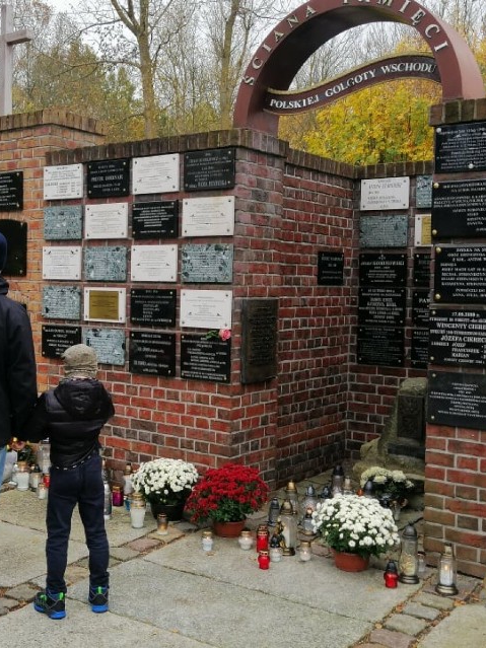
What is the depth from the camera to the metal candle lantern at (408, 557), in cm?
464.1
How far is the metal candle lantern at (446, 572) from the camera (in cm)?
449.6
